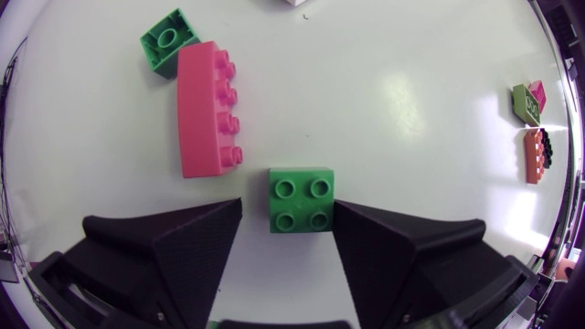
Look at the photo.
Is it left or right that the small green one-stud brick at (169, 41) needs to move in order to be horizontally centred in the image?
Right
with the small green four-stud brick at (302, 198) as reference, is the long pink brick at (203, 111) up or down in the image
Up
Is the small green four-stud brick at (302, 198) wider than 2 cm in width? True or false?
True
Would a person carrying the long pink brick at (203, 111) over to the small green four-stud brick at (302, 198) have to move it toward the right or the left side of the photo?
Right
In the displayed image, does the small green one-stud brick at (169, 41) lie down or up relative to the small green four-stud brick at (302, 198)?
Up
